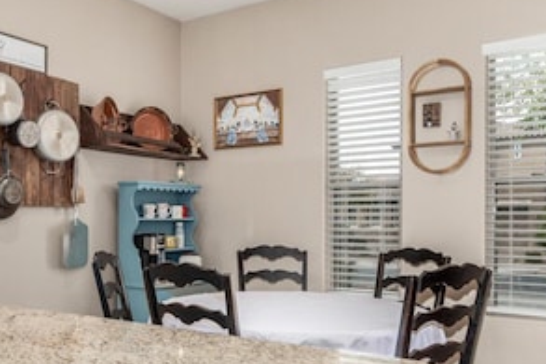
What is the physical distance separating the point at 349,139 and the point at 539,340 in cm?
175

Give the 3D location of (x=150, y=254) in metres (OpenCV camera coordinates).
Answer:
(-0.92, 0.54, 4.51)

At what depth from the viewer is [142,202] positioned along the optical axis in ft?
15.3

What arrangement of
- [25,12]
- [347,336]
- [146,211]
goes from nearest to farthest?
[347,336] < [25,12] < [146,211]

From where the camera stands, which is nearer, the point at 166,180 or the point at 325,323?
the point at 325,323

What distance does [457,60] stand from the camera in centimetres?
422

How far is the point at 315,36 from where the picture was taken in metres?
4.73

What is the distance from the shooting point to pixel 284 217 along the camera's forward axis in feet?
15.8

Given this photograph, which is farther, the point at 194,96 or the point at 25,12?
the point at 194,96

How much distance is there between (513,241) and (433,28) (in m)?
1.46

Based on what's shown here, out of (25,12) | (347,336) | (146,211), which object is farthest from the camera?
(146,211)

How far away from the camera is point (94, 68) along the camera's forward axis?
4418 millimetres

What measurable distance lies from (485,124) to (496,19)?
656 millimetres

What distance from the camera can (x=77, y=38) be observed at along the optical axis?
14.0 ft

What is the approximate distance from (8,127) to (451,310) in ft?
8.90

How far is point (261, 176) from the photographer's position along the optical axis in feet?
16.2

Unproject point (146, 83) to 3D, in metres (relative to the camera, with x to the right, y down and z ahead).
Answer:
(-1.05, -0.81, 4.95)

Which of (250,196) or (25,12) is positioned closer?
(25,12)

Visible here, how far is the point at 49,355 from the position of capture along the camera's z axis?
4.42 feet

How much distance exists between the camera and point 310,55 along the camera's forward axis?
4749mm

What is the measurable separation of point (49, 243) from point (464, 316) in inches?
104

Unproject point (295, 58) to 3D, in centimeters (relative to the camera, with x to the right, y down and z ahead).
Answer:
(15, -95, 481)

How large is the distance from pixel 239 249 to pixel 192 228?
1.41 feet
